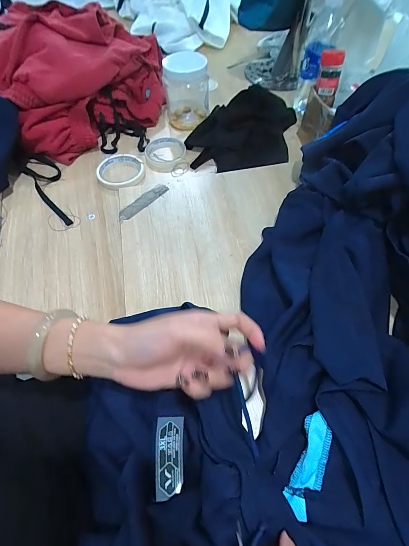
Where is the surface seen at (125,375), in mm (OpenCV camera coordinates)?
(-72, 93, 272)

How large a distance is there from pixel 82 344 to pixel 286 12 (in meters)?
0.818

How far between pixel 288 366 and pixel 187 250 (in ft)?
0.713

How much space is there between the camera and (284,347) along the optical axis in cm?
34.0

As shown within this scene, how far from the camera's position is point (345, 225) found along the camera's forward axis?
1.340ft

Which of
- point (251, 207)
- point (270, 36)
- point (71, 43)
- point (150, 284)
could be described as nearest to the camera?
point (150, 284)

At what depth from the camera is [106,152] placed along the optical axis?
2.104 ft

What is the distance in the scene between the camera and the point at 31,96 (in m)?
0.582

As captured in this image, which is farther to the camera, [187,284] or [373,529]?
[187,284]

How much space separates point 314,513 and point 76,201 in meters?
0.577

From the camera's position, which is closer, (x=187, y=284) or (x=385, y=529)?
(x=385, y=529)

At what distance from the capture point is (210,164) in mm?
625

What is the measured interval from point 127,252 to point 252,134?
373mm

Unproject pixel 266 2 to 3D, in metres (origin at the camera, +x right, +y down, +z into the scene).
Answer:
(0.135, -0.585, 0.650)

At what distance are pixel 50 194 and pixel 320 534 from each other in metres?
0.639

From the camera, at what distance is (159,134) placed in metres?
0.681

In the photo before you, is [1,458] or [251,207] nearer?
[1,458]

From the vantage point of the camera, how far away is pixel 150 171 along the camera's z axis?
619 millimetres

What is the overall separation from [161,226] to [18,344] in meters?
0.269

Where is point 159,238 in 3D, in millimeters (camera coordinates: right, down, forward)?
(-70, -53, 468)

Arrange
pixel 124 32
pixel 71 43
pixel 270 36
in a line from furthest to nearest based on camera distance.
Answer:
pixel 270 36, pixel 124 32, pixel 71 43

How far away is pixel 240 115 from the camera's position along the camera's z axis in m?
0.633

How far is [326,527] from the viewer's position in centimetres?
27.3
